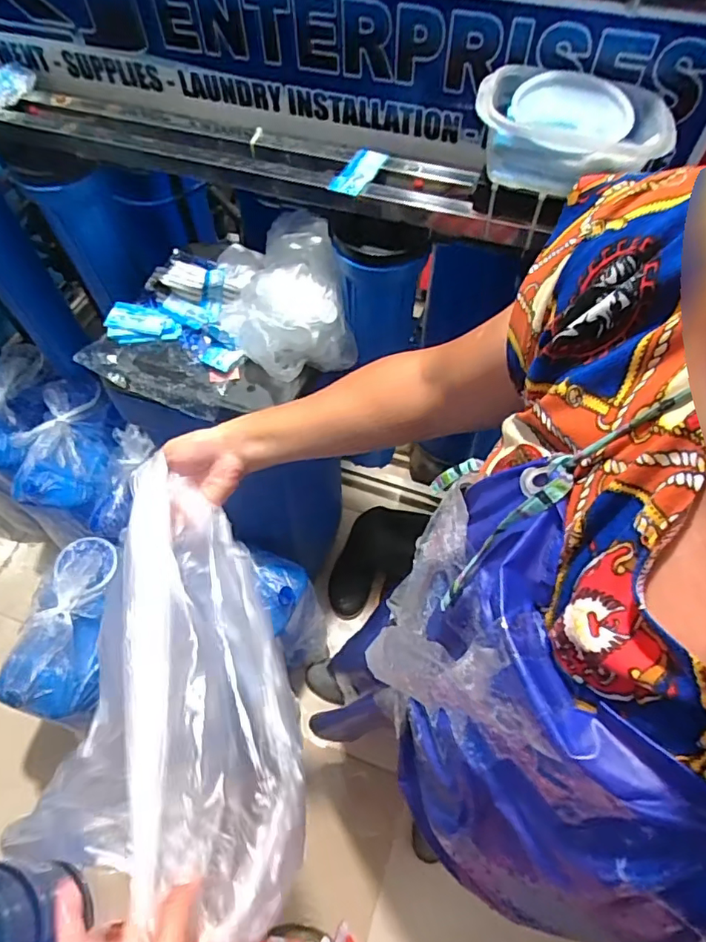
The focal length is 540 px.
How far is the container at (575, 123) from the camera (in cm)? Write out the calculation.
Opposite edges: (474, 108), (676, 132)
True size ≈ 20.5 cm
Size in the image = √((676 − 474)² + (132 − 108)²) = 203 px
Distance = focal length × true size / size in the image = 540 × 20.5 / 203 = 54.5 cm
